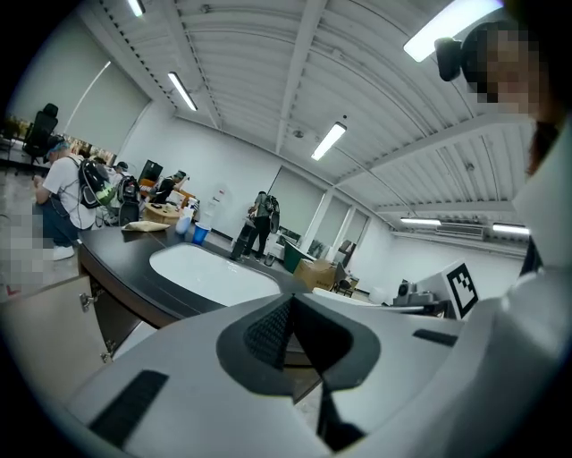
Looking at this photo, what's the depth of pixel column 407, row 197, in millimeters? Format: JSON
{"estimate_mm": 2645}
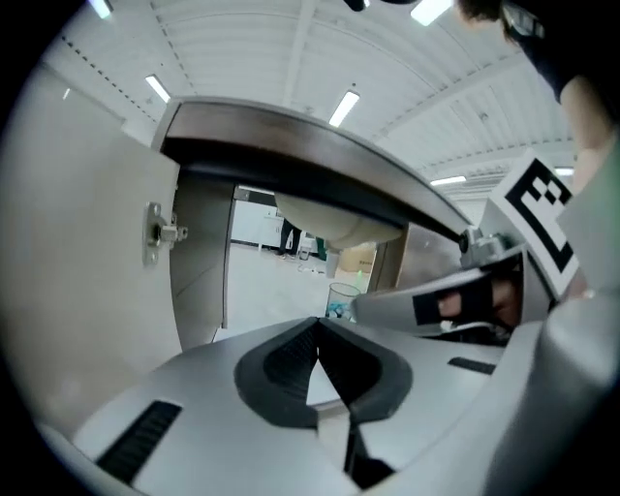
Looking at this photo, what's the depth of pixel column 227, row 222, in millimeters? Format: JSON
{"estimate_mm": 465}
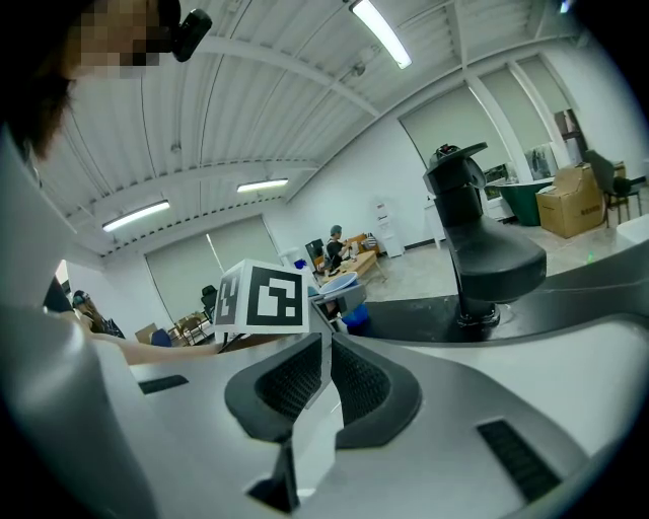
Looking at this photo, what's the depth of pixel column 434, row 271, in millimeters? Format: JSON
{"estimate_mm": 1723}
